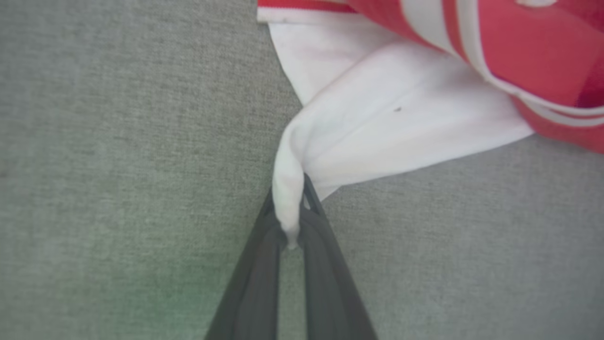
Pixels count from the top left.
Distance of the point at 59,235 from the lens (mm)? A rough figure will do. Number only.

84

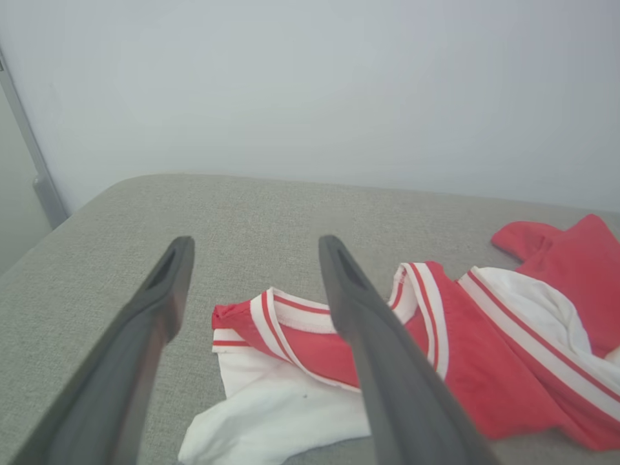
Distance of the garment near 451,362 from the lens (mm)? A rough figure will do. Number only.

209

